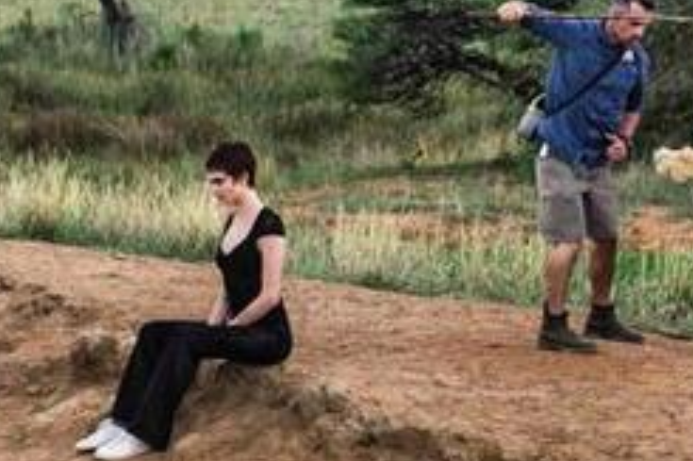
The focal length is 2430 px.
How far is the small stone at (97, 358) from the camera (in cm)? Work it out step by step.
Opposite edges: (67, 353), (125, 353)
Physical size ~ 29.0 cm
Size in pixels = 125 - 67 = 58 px
Depth = focal length * physical size / size in pixels = 2430 * 29.0 / 58 = 1215.0 cm
